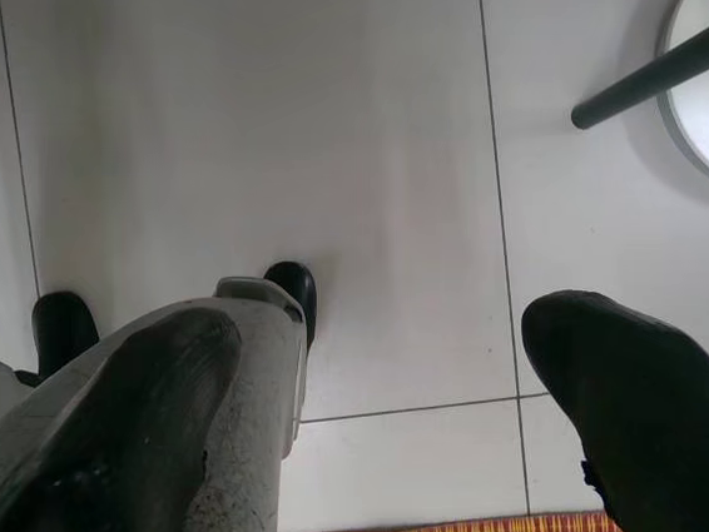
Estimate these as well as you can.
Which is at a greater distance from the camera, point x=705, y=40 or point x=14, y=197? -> point x=14, y=197
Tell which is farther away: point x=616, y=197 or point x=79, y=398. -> point x=616, y=197
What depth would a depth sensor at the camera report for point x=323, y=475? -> 0.606 m
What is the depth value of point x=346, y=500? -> 0.605 m
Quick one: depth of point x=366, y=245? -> 0.591 m
